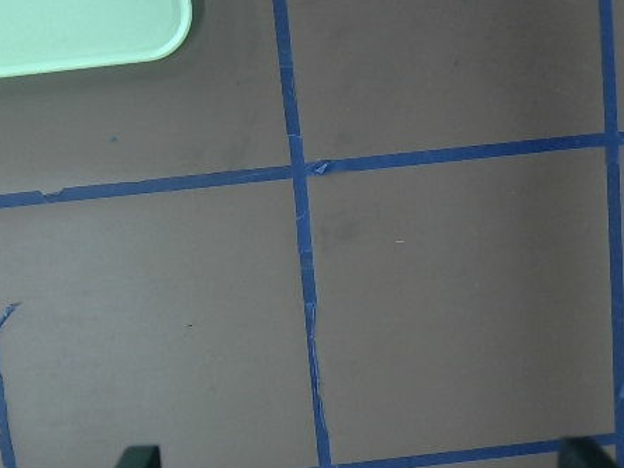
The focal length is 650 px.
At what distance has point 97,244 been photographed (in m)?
0.485

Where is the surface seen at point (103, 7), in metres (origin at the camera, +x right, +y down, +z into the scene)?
(-0.148, -0.160, 0.455)

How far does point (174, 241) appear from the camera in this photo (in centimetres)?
48.8

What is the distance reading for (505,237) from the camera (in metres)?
0.502

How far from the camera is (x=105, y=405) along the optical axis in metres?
0.506

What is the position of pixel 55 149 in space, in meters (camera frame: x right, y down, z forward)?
(-0.187, -0.062, 0.472)

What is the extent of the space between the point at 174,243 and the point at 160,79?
121 millimetres

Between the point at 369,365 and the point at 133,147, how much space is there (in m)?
0.244

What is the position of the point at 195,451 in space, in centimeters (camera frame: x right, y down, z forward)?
(-9.2, 17.2, 51.6)

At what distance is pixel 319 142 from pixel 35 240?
22.3 centimetres

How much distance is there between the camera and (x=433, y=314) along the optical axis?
50.9cm

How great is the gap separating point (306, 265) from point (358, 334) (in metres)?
0.068

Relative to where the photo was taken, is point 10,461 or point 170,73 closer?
point 170,73

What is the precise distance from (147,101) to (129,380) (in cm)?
21.3

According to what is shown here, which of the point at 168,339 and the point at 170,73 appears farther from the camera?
the point at 168,339

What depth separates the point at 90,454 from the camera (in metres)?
0.512

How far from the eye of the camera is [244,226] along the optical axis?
19.26 inches

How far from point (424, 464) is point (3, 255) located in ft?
1.199

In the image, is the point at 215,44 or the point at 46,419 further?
the point at 46,419

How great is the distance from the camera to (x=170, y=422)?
511 millimetres

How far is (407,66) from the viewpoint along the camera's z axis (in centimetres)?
47.7
